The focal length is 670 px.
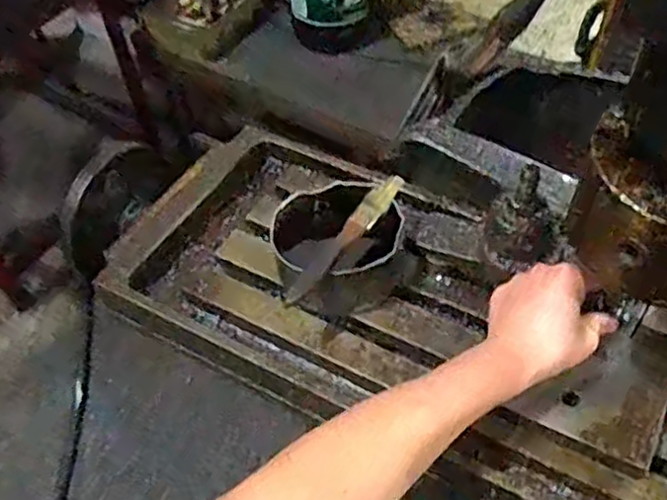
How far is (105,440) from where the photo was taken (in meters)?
1.473

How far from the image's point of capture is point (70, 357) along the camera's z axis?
5.219 ft

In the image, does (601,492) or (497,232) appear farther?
(497,232)

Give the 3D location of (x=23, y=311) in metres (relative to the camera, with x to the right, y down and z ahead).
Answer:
(-0.773, 0.159, 1.720)

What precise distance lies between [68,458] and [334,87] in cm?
101.5

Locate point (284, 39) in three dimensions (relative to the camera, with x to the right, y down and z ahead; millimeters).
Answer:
(-117, -524, 1707)

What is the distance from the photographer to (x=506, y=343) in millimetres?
446

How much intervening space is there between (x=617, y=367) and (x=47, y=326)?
1.459 metres

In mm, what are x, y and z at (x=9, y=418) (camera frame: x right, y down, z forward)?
(-723, 382, 1529)

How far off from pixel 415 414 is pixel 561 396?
6.12 inches

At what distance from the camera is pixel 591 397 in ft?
1.599

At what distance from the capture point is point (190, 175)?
700 millimetres

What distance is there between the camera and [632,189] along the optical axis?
38.0cm

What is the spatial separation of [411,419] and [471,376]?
5.6 cm

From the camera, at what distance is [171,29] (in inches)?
61.72

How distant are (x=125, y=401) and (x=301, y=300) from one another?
3.713ft

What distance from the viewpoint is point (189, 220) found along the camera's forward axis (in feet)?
2.143

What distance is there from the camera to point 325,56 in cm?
155.1

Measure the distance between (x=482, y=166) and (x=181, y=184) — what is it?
302 mm
